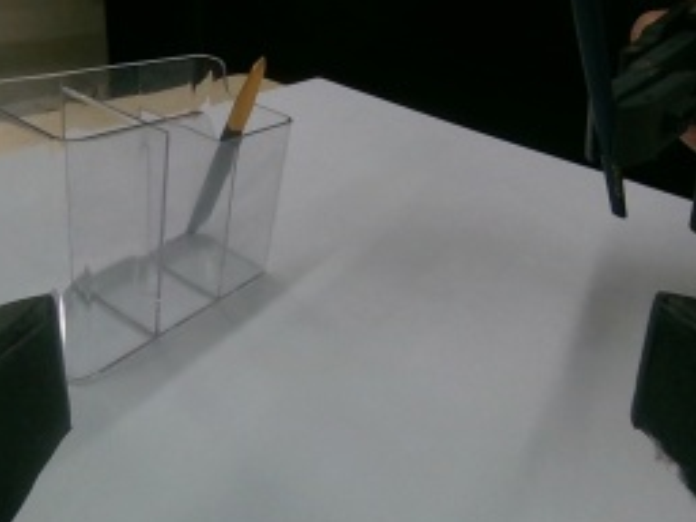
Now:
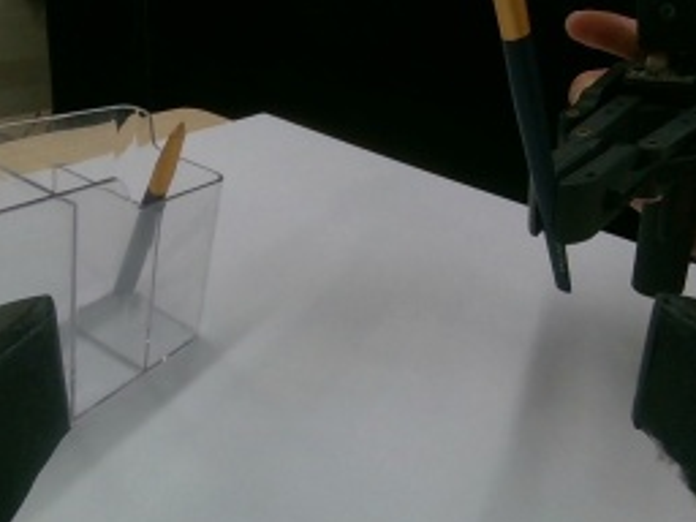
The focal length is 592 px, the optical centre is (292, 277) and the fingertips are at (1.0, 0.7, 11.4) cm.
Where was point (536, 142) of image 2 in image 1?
[596, 66]
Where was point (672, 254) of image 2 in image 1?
out of view
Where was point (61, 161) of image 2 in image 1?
[146, 108]
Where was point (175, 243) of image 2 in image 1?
[247, 182]
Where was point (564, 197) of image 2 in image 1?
[622, 119]
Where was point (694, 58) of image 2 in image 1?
out of view
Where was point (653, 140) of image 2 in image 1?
out of view
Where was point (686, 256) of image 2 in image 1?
out of view
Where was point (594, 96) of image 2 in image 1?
[655, 32]
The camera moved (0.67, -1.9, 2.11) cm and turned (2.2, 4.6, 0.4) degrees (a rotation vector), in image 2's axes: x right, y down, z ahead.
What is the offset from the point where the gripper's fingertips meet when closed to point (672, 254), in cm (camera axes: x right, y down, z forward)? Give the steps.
Same point in image 1: out of view, so can't triangulate
Depth by eye ≈ 27.5 cm
Right of the camera ≈ 17.9 cm
Down from the camera ≈ -1.1 cm
From the fingertips = (right, down, depth) - fingertips = (17.9, -1.1, 27.5) - (1.0, 0.7, 11.4) = (16.9, -1.8, 16.1) cm
Would the fingertips close on that exact spot? no
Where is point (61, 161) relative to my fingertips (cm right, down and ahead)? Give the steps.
Same point in image 1: (146, 108)
Lens distortion: small
Without the rotation = (146, 108) rotated by (-2.2, -4.6, -0.4) degrees = (95, 130)
Shift in x = 95 - 61 = 34 px
Pixels from centre = 95 - 292 = -197 px
Depth = (focal length · move right - pixels from centre · move ahead) / shift = (592 · 0.67 - (-197) · 2.11) / 34 = (396.64 - (-415.67)) / 34 = 812.31 / 34 = 23.9 cm
Right of the camera = (x - centre x) · depth / focal length = (61 - 292) · 23.9 / 592 = -9.3 cm
Down from the camera = (y - centre y) · depth / focal length = (161 - 277) · 23.9 / 592 = -4.7 cm
From the fingertips = (right, down, depth) - fingertips = (-9.3, -4.7, 23.9) - (1.0, 0.7, 11.4) = (-10.3, -5.4, 12.5) cm
Would the fingertips close on that exact spot? no
